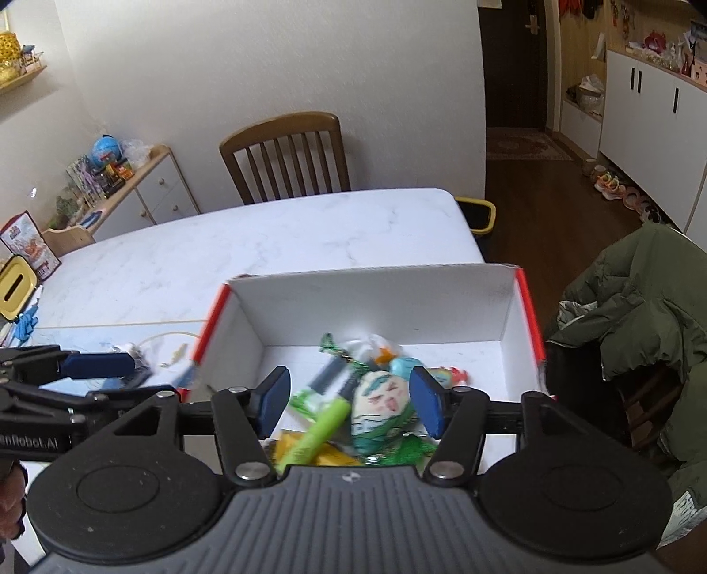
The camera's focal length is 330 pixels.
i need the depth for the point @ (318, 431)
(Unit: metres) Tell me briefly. It's 0.24 meters away.
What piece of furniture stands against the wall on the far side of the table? A wooden chair
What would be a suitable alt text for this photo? A black robotic gripper reaches toward an open white box of colourful items on a marble-patterned table in a home.
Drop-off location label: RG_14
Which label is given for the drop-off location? RG_14
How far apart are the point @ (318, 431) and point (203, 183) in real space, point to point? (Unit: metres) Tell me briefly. approx 1.37 meters
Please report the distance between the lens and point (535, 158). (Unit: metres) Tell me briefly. Roughly 2.05 meters from the viewpoint.
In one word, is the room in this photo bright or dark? Bright
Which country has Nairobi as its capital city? Nairobi is the capital city of Kenya.
